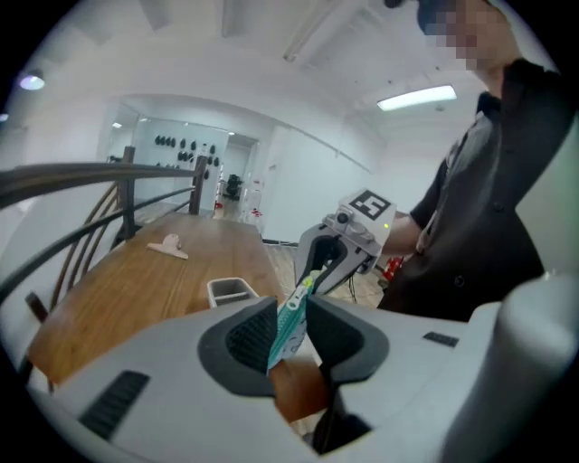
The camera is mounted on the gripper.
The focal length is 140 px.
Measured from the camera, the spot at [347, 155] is 98.1 in away.
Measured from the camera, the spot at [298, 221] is 102.7 in away.
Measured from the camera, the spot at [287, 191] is 92.4 in away.
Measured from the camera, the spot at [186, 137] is 106.6 in away.
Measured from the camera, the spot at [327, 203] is 107.1 in away.
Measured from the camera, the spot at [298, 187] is 94.5 in away.
